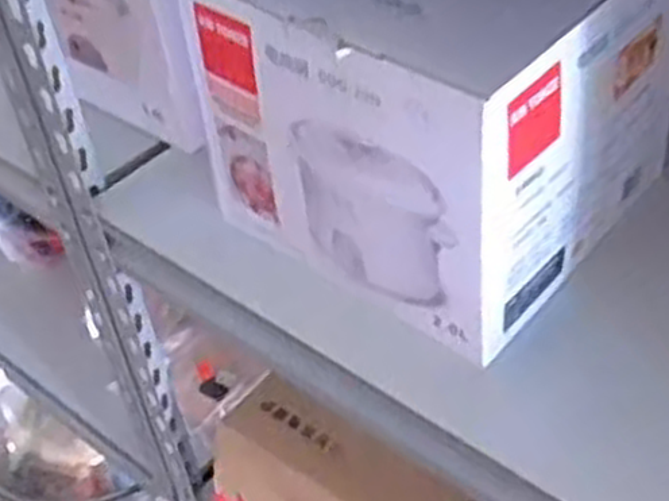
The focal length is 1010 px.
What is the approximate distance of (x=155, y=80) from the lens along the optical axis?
0.820m

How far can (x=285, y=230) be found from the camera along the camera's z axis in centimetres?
72.5

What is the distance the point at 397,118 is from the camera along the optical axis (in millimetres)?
567

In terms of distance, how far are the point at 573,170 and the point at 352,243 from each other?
0.152 m

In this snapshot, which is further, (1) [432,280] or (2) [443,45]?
(1) [432,280]

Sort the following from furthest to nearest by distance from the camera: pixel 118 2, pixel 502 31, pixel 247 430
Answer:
pixel 247 430, pixel 118 2, pixel 502 31

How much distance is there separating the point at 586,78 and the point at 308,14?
6.70 inches

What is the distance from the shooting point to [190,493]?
1076 mm

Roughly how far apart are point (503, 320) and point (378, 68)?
0.626 ft

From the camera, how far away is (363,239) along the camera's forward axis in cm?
66.1

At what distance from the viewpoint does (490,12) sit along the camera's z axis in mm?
556

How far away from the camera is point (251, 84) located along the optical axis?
652 millimetres

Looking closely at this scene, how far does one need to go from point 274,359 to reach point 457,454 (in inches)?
6.09

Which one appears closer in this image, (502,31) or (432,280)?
(502,31)

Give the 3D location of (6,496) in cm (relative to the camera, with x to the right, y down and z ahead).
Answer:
(-49.2, 36.8, 160.3)

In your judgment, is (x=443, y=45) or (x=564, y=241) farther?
(x=564, y=241)

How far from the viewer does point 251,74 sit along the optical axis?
648 millimetres

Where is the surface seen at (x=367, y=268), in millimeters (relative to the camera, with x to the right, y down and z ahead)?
(23, 11, 678)

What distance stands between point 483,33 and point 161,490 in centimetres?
73.9

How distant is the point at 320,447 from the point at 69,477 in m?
0.830

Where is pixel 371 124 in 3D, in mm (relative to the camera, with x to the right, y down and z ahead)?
(22, -73, 588)

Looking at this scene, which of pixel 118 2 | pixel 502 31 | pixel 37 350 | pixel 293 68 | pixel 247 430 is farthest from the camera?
pixel 37 350

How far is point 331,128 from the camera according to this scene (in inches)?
24.26
